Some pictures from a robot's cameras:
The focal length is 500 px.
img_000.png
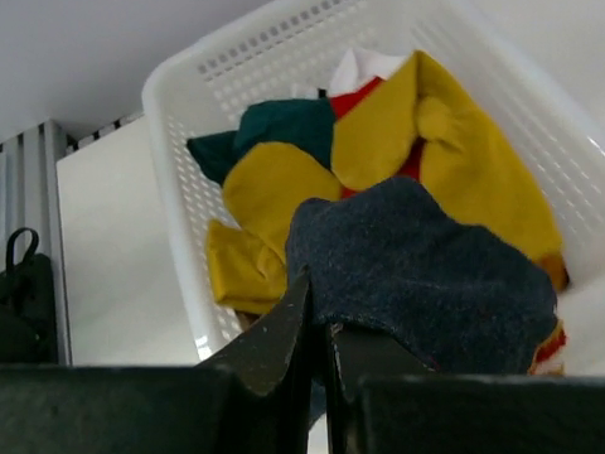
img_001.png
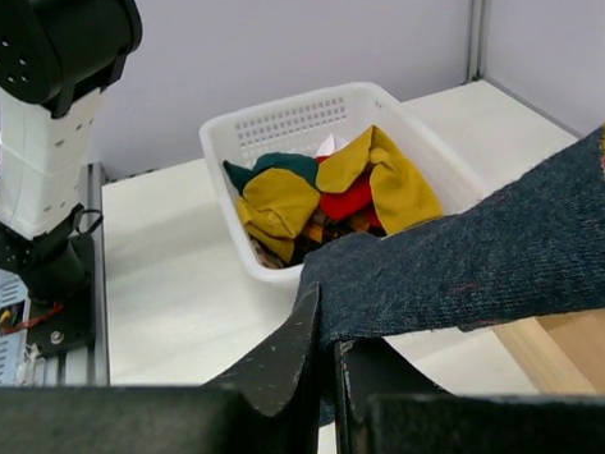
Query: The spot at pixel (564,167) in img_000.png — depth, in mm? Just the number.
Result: 298
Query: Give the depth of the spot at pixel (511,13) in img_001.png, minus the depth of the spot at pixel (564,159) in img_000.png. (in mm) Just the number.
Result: 545
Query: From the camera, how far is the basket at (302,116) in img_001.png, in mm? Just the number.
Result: 730
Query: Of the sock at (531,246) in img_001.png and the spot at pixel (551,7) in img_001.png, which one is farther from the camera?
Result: spot at pixel (551,7) in img_001.png
